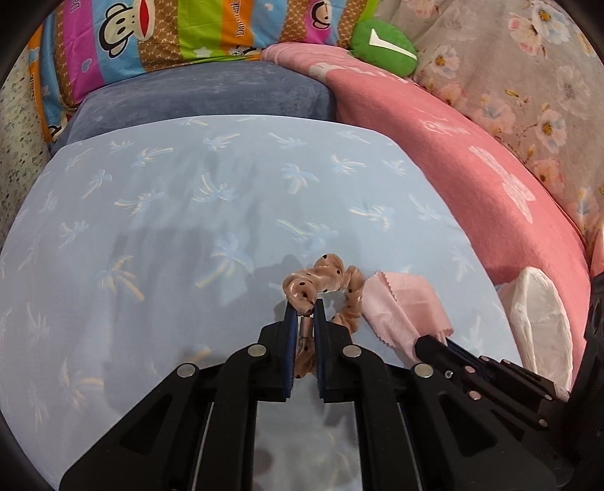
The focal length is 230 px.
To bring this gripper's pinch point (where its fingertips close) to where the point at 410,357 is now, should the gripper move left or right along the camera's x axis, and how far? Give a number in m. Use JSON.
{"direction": "right", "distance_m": 0.075}

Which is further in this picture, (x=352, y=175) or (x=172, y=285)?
(x=352, y=175)

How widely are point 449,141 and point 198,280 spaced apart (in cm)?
49.2

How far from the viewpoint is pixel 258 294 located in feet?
0.53

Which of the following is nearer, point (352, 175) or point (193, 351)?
point (193, 351)

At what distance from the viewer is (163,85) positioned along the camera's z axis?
391mm

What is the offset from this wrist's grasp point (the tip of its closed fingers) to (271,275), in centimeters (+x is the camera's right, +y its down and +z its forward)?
(-2.6, -1.4, 4.3)

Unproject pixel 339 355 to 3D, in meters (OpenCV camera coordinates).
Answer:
(0.011, 0.039, 0.077)

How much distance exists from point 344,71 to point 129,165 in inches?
23.96

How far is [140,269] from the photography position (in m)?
0.15

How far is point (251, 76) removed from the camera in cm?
52.1

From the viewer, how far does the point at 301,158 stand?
0.27m

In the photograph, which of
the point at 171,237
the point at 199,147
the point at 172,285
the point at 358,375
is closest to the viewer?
the point at 358,375

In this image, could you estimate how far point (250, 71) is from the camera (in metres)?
0.55

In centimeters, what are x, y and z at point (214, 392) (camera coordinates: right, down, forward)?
(-3.1, 4.9, 6.2)

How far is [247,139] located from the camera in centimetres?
27.3

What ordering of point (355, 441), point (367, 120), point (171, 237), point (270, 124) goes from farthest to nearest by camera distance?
1. point (367, 120)
2. point (270, 124)
3. point (171, 237)
4. point (355, 441)

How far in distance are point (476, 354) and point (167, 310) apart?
0.892 feet

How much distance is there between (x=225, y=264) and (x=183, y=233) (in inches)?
1.91

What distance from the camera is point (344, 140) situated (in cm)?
32.9

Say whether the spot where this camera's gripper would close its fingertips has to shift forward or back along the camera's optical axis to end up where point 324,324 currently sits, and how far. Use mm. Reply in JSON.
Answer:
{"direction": "back", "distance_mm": 34}

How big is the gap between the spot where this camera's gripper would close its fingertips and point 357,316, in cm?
4.4

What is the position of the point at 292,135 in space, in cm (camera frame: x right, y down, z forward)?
(-2.1, -15.7, 30.1)

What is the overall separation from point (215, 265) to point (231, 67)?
74.6 centimetres

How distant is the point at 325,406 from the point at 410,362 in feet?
0.23

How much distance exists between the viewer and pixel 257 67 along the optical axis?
1.946ft
